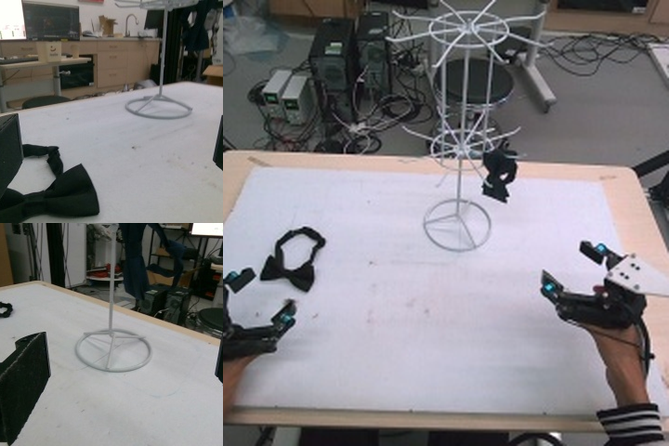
Give me the range from the camera to the spot at (135, 200).
Close to 185 mm.
How far is the spot at (165, 176) from where the picture was taken?
The spot at (165, 176) sits about 221 mm away.
Which is nearest the camera out of the spot at (16, 20) and the spot at (181, 163)?
Closer: the spot at (181, 163)
Who's farther from the camera here, the spot at (139, 46) or the spot at (155, 168)?
The spot at (139, 46) lies farther out.
How far off is the spot at (68, 19) from whoever took this picture?
I'd say 1890 mm.
For the log: distance between the spot at (165, 176) and the spot at (68, 19)?
That's roughly 1978 mm.
